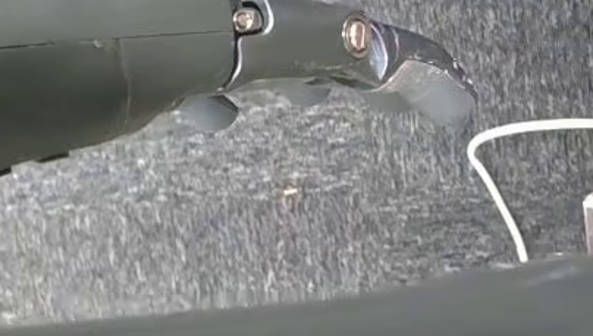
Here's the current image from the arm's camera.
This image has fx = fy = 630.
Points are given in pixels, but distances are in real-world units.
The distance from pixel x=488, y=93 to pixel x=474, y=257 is 6.4 inches.
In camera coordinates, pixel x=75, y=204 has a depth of 30.3 inches.
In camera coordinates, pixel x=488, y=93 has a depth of 24.7 inches.
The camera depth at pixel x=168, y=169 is 28.8 inches.
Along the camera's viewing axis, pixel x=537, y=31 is 24.3 inches out.
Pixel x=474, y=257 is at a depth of 24.9 inches.
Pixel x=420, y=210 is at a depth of 25.5 inches.
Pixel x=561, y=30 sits 24.1 inches from the camera.
